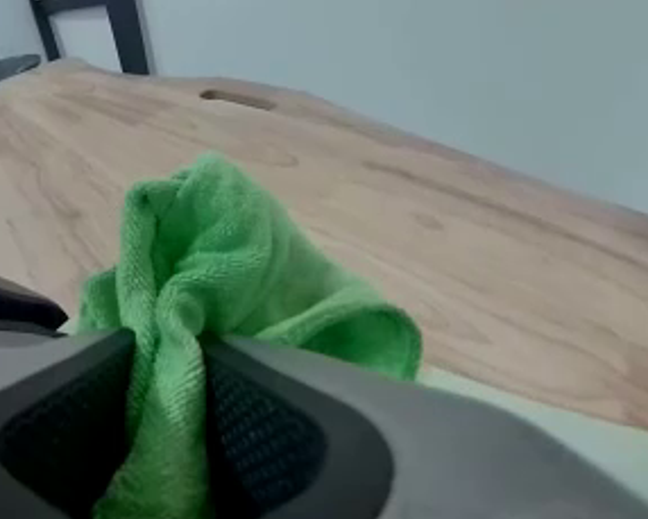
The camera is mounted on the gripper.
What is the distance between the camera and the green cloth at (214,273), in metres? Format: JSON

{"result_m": 0.104}

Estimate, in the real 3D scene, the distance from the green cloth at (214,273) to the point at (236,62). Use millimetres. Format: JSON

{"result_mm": 910}

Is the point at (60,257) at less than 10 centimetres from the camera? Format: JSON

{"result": false}

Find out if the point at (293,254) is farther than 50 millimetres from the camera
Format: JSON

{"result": true}

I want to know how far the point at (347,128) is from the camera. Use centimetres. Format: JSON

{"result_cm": 34.4}

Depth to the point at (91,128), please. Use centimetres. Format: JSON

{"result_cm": 33.2}

